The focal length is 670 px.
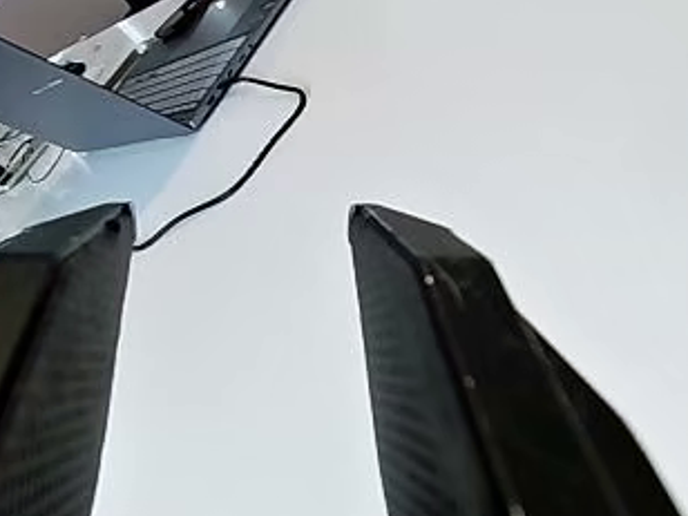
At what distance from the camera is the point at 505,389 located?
6.4 cm

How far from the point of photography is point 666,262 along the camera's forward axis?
24.3 centimetres

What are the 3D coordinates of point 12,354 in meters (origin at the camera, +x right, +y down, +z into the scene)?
(-0.031, 0.009, 0.060)

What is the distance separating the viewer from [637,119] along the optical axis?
0.287 metres

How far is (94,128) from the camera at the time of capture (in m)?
0.657

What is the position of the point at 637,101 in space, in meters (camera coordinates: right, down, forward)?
(0.121, -0.066, 0.292)

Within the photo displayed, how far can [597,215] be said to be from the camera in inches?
10.66

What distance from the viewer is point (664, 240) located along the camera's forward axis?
24.8 centimetres

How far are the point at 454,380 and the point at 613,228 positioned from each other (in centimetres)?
21.8

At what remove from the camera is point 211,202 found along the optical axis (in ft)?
1.611

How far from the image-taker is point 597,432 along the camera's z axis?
0.064 metres

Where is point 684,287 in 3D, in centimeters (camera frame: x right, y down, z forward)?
(10.8, 0.8, 23.4)

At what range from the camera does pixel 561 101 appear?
0.323 metres
